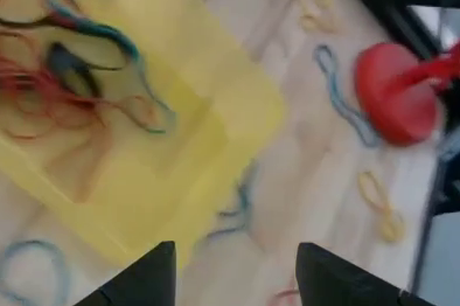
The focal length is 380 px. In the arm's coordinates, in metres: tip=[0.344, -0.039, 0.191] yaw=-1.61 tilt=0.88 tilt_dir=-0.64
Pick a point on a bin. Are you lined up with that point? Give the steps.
Bin: at (213, 96)
Going straight down, the gripper lands at: (68, 297)
Error right in the picture ≈ 0.109 m
Error up in the picture ≈ 0.187 m
Picture right, in the arm's axes = (cos(yaw), sin(yaw)) = (cos(-1.61), sin(-1.61)) = (-0.039, -0.999)
Picture up, in the arm's axes = (-sin(yaw), cos(yaw)) = (0.999, -0.039)
Move = error right × picture right + error up × picture up = 0.109 × (-0.039, -0.999) + 0.187 × (0.999, -0.039) = (0.183, -0.116) m
Target = tip + move = (0.344, -0.039) + (0.183, -0.116) = (0.527, -0.155) m
Length of the move = √(0.183² + (-0.116)²) = 0.217 m
Lined up (within 0.02 m)? 0.217 ≥ 0.02, so no
